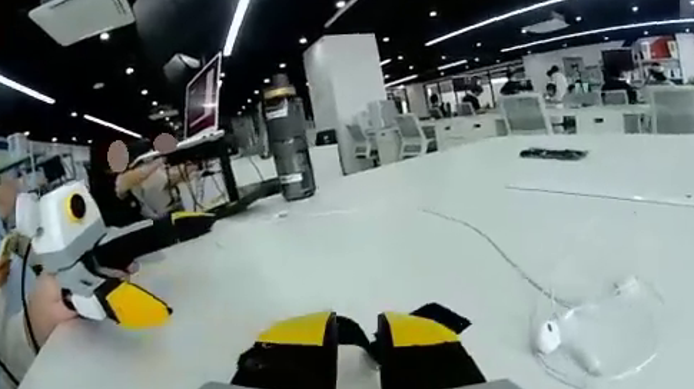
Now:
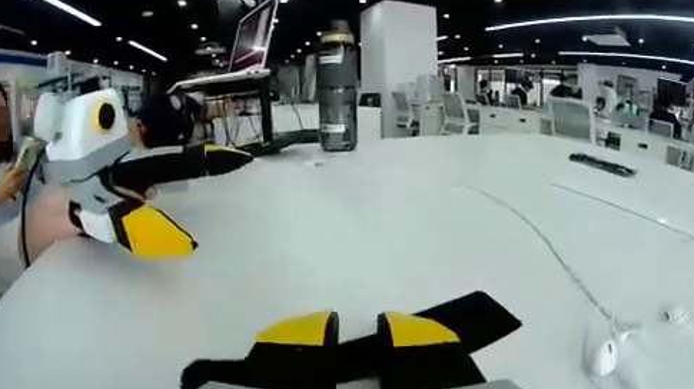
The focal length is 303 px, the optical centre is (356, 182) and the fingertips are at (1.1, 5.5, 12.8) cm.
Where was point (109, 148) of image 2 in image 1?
[86, 234]
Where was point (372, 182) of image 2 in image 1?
[334, 223]
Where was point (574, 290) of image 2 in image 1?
[521, 282]
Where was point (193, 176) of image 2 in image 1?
[168, 245]
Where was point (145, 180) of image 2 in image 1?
[125, 257]
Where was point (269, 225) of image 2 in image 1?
[246, 280]
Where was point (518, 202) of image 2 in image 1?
[468, 213]
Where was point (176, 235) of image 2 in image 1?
[154, 304]
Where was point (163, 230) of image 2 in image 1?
[142, 302]
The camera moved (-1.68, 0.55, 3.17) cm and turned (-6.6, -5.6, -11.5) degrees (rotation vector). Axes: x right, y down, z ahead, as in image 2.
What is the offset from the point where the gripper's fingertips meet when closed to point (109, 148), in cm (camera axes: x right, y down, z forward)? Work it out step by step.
Match in image 1: (86, 234)
Lens distortion: too large to triangulate
Depth by eye: about 19.1 cm
Right of the camera: about -20.8 cm
Down from the camera: about -2.9 cm
Offset = (right, down, depth) - fingertips = (-20.8, -2.9, 19.1) - (1.1, 5.5, 12.8) = (-21.9, -8.4, 6.3) cm
Between the fingers? no
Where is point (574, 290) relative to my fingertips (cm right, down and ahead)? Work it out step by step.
Match in image 1: (521, 282)
Lens distortion: too large to triangulate
Depth by eye: about 13.9 cm
Right of the camera: about 13.2 cm
Down from the camera: about 6.5 cm
Offset = (right, down, depth) - fingertips = (13.2, 6.5, 13.9) - (1.1, 5.5, 12.8) = (12.1, 1.0, 1.1) cm
Between the fingers? no
